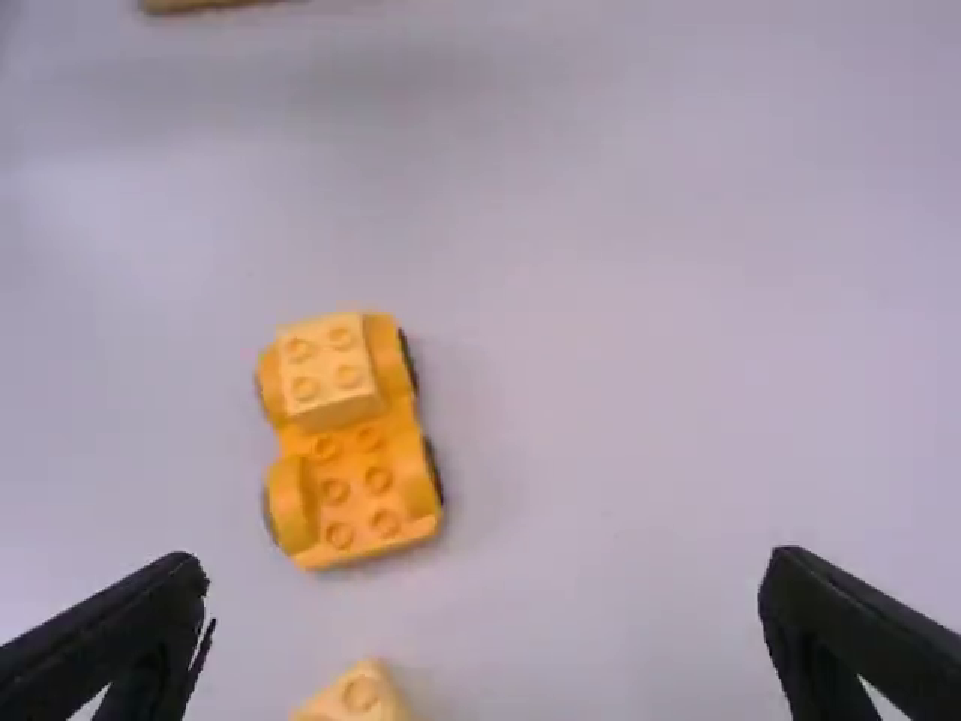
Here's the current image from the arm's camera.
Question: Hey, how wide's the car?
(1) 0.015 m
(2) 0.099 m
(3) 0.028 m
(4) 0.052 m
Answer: (4) 0.052 m

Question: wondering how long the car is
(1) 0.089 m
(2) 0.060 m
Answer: (1) 0.089 m

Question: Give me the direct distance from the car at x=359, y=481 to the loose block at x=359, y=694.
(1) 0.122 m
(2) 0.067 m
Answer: (2) 0.067 m

